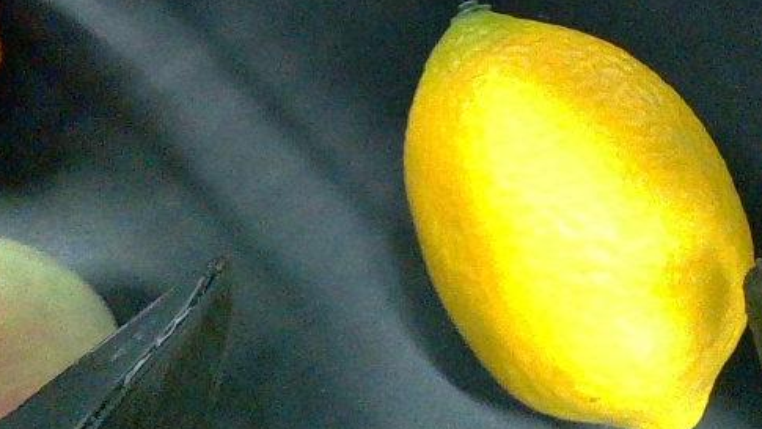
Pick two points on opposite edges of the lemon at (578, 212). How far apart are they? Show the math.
Real size ≈ 7.2 cm
Opposite edges: (524, 404), (624, 52)
Apparent size = √((624 - 524)² + (404 - 52)²) = 366 px
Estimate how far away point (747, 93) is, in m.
0.187
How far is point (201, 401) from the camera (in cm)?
8.9
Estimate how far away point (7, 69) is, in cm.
17.8
